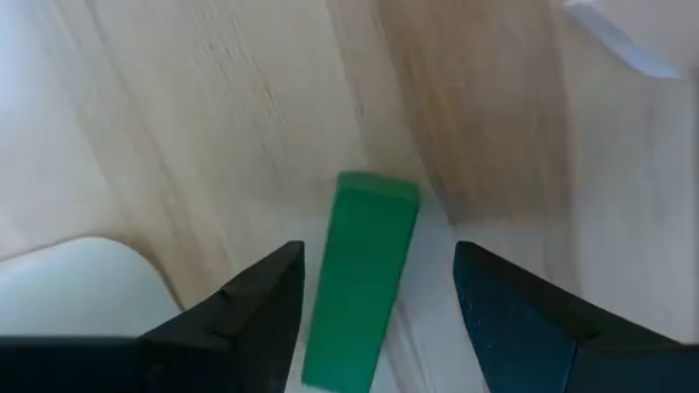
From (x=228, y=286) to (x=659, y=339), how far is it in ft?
0.241

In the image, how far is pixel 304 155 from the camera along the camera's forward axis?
122mm

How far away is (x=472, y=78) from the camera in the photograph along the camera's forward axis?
10.8 centimetres

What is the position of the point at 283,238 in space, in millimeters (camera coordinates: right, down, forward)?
(-22, 14, 133)

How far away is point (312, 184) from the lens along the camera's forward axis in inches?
4.92

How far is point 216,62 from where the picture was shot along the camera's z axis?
116mm

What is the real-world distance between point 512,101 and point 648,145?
40 mm

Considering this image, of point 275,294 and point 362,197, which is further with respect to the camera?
point 362,197

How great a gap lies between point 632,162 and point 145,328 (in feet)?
0.509

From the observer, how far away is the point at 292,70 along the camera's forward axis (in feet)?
0.373

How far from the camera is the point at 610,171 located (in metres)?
0.112

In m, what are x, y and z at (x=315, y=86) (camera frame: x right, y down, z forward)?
(-0.010, -0.032, 0.114)

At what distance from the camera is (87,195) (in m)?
0.137

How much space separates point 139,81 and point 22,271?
6.7 cm

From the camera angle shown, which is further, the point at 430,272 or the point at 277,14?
the point at 430,272

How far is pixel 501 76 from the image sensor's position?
10.7 centimetres

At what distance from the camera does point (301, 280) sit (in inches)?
3.85

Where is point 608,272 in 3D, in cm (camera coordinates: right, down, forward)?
(8.1, 2.4, 12.3)

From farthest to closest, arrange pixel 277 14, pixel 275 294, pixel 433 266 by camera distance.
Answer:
pixel 433 266, pixel 277 14, pixel 275 294

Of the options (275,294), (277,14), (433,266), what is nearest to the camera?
(275,294)

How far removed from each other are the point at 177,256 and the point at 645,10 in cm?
15.6
